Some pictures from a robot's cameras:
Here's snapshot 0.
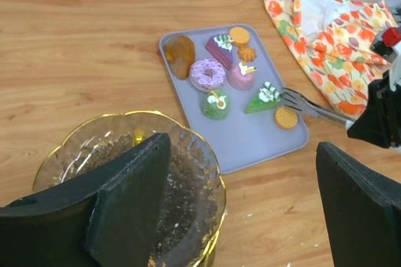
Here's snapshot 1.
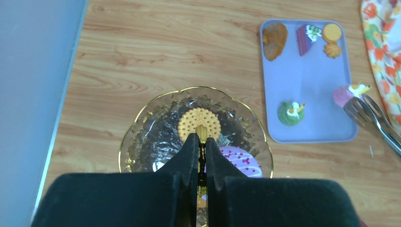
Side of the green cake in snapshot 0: right.
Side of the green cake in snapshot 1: right.
